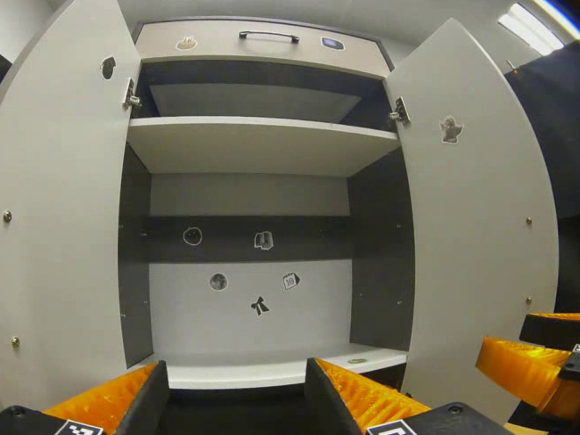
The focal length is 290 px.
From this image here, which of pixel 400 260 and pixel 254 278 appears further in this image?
pixel 254 278

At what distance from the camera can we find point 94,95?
0.772ft

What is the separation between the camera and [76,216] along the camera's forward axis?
22.0 cm

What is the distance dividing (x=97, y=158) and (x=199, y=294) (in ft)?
1.39

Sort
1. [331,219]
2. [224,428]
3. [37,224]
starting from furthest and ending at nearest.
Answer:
1. [331,219]
2. [224,428]
3. [37,224]

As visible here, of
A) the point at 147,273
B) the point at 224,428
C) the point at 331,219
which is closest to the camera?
the point at 224,428

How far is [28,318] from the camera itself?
12.5 centimetres

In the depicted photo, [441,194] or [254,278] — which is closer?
[441,194]

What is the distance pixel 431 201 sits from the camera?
1.268 ft

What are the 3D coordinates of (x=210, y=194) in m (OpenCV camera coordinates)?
(-0.179, -0.061, 0.629)

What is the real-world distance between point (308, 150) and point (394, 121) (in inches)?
6.74

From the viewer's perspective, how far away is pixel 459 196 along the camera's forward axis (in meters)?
0.33

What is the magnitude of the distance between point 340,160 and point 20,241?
1.799 feet

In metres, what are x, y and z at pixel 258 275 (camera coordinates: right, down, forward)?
(-0.068, 0.149, 0.624)

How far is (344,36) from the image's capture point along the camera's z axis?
18.70 inches

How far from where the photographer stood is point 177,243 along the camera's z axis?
0.59 m

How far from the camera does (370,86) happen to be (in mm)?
508

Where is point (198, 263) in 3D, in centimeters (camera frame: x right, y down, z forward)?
(-20.1, 11.4, 59.6)

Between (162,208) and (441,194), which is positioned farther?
(162,208)

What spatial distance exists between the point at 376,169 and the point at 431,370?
0.43m

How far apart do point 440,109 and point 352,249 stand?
0.43 m

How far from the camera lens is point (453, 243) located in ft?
1.11

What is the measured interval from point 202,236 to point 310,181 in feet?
0.97
